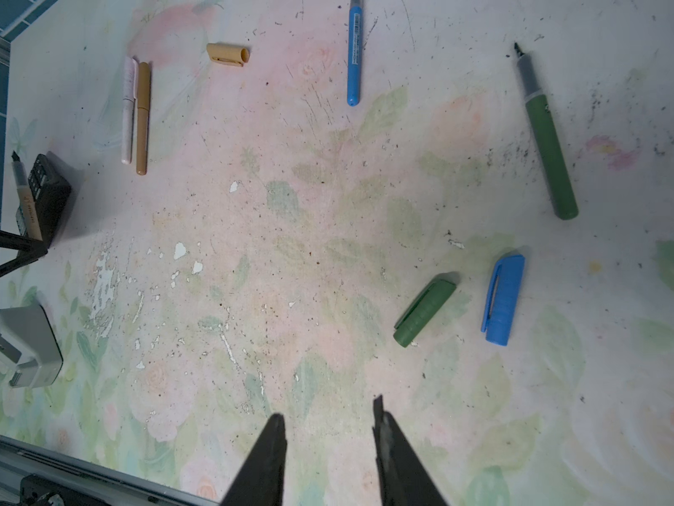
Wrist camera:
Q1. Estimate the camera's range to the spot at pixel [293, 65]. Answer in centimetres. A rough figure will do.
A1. 29 centimetres.

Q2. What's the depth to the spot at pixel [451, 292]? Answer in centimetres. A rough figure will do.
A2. 21 centimetres.

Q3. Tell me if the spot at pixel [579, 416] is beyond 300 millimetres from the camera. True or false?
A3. False.

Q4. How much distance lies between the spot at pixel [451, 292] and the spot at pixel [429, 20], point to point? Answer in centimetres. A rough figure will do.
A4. 21 centimetres.

